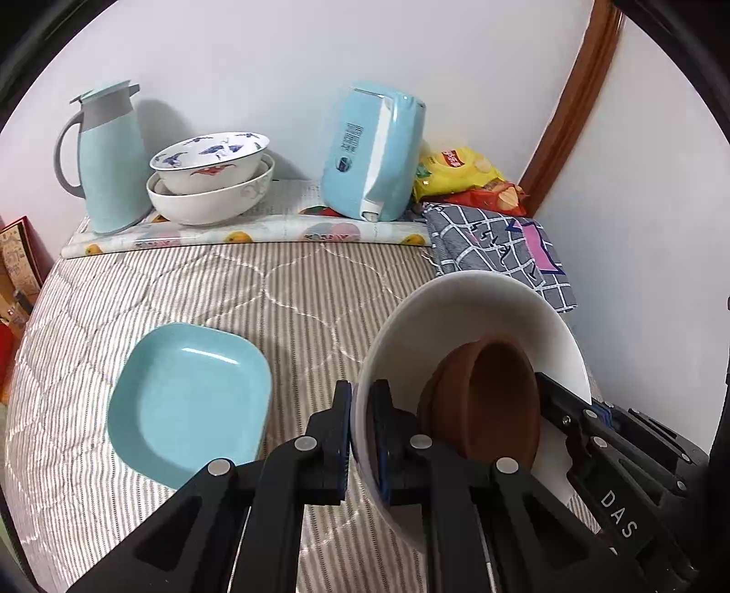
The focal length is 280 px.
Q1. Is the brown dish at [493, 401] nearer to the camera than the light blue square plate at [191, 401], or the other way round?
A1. I'd say the brown dish.

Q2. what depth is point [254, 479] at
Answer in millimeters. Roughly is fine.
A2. I'd say 65 millimetres.

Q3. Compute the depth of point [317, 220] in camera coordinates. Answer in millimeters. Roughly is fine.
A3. Looks like 363 millimetres.

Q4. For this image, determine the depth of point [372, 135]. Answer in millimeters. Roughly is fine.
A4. It's roughly 311 millimetres from the lens.

